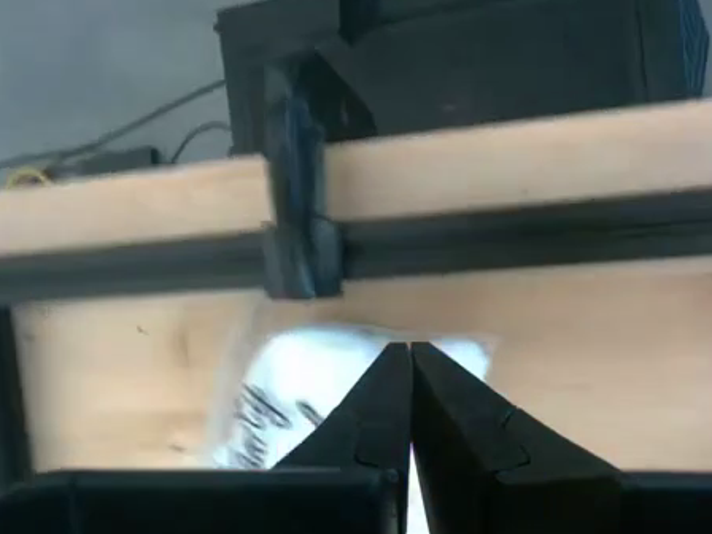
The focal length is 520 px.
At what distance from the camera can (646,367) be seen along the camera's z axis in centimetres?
16.3

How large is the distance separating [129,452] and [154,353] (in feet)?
0.147

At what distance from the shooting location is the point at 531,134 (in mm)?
164

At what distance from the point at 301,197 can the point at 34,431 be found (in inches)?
6.75

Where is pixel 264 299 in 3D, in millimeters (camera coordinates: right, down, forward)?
(-34, 12, 195)

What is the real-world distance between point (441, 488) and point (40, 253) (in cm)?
18.8

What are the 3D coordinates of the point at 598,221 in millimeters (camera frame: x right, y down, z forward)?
(74, -14, 154)

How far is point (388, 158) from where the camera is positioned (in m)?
0.176

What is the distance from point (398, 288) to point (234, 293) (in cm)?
6.3

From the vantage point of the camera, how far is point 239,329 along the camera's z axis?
0.198m

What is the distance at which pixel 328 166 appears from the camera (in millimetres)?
179

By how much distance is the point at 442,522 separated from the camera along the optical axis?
0.077 m

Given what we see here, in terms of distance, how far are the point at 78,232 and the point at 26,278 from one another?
0.027m

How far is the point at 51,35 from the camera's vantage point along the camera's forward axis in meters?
1.032

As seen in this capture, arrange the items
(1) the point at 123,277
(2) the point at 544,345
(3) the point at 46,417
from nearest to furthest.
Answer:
(2) the point at 544,345 → (1) the point at 123,277 → (3) the point at 46,417

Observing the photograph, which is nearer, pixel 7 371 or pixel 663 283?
pixel 663 283

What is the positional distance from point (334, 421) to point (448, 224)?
10.5 centimetres

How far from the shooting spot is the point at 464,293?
176 mm

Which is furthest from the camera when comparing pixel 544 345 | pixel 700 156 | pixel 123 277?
pixel 123 277

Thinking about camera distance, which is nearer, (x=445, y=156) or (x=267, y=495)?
(x=267, y=495)

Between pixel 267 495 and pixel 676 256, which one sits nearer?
pixel 267 495

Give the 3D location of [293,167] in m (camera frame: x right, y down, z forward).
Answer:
(-0.018, -0.029, 0.153)

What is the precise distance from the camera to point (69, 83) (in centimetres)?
103.0
